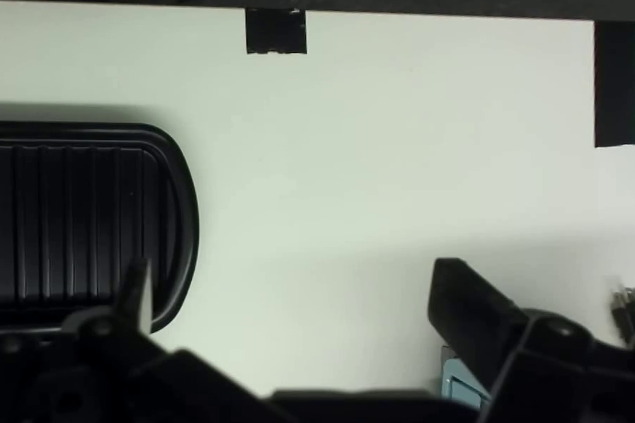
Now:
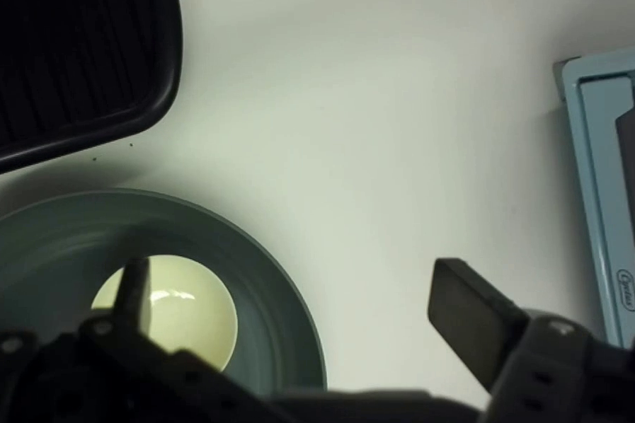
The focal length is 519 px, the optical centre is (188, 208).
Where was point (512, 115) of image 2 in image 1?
[406, 369]
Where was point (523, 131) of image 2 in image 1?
hidden
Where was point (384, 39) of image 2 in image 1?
[331, 295]
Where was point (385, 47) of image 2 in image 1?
[331, 301]
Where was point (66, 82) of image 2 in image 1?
[94, 271]
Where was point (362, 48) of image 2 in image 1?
[315, 297]
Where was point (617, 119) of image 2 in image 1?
hidden
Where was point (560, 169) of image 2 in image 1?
hidden
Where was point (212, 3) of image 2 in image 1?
[218, 239]
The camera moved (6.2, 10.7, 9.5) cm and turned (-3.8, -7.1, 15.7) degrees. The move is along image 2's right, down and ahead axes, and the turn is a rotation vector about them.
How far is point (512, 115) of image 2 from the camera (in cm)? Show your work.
Same point in image 1: (406, 369)
Lens distortion: small
With the camera's turn undone = (406, 369) rotated by (3.8, 7.1, -15.7) degrees = (515, 265)
Shift in y = 265 - 115 = 150 px
Pixels from centre = 265 - 208 = 57 px
Depth = (focal length * move down - pixels from centre * move ahead) / shift = (519 * 10.7 - 57 * 9.5) / 150 = (5553.3 - 541.5) / 150 = 5011.8 / 150 = 33.4 cm
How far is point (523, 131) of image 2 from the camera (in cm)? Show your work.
Same point in image 1: hidden, so can't triangulate
Estimated depth ≈ 33.9 cm
